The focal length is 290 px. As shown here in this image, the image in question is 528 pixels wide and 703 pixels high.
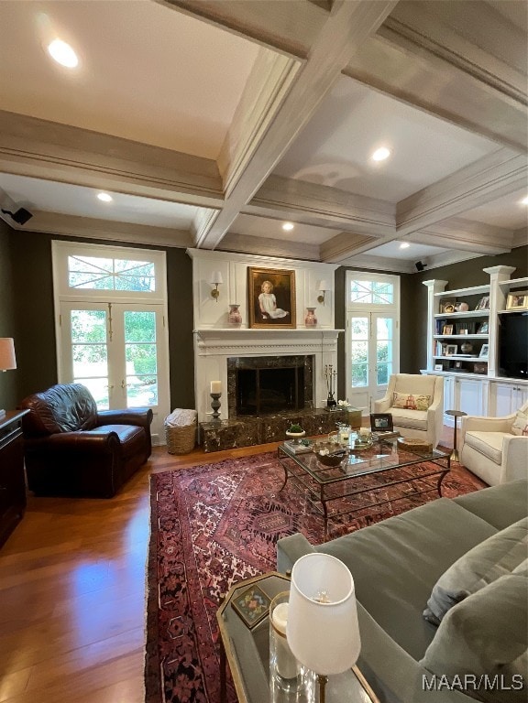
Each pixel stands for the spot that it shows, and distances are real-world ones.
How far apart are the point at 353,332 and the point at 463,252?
2.10m

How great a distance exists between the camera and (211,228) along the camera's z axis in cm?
320

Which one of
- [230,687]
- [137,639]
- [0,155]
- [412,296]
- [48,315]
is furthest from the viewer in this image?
[412,296]

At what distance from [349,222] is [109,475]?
338 centimetres

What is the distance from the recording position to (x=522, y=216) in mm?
3566

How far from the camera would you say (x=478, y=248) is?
410cm

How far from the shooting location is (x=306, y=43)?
1.23 m

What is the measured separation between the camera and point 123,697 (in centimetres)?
117

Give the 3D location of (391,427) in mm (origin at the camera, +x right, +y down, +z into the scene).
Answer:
(1373, 812, 3115)

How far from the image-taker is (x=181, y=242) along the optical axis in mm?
3928

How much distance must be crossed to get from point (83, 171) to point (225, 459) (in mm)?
3032

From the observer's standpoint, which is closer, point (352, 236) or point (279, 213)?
point (279, 213)

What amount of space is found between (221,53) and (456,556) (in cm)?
267

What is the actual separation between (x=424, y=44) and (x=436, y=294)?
435 centimetres

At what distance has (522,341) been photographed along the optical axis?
3877mm

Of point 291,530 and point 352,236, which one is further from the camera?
point 352,236

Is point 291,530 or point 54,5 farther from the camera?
point 291,530

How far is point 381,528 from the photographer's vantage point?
1478 mm

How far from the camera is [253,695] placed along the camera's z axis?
77 centimetres

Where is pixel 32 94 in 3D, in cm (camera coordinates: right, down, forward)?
(-139, -154, 174)

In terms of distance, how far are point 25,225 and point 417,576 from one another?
458cm

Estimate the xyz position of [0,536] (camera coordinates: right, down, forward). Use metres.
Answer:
(-1.80, 1.26, 1.98)

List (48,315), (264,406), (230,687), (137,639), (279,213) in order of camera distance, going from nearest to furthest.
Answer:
(230,687) < (137,639) < (279,213) < (48,315) < (264,406)
